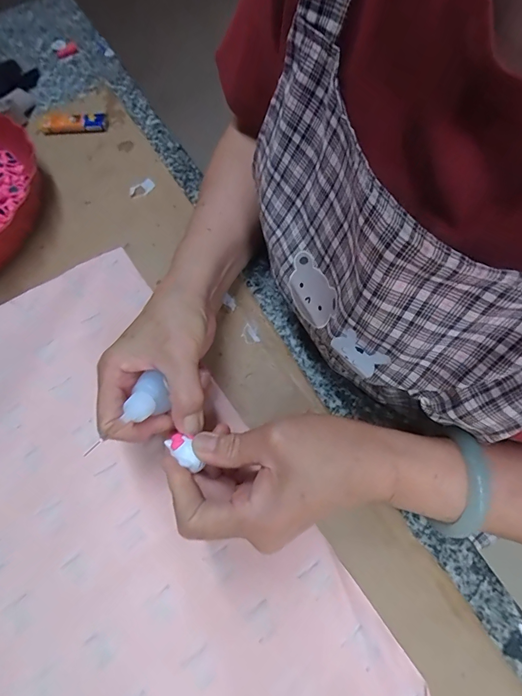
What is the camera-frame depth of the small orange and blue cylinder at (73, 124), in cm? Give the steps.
Edges: (39, 123), (107, 120)
Physical size parallel to the image plane ~ 8.2 cm
Size in the image = sqrt((107 - 39)**2 + (123 - 120)**2) = 68 px
Focal length ~ 380 px
Depth = focal length * physical size / size in the image = 380 * 8.2 / 68 = 45.8 cm
